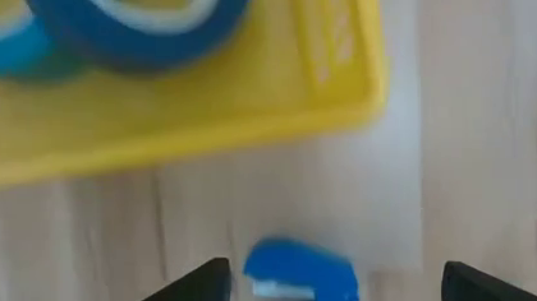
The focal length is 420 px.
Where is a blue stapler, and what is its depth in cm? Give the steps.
Pixel: (293, 269)
Opposite edges: (253, 291), (353, 271)
Size in pixels = √((353 - 253)² + (291 - 271)²) = 102 px
True size ≈ 3.5 cm
Distance = focal length × true size / size in pixels = 420 × 3.5 / 102 = 14.4 cm
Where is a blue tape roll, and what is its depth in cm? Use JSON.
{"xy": [7, 49], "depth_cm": 12.1}
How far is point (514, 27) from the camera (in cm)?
14.5
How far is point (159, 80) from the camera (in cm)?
14.7
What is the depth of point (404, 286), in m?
0.155
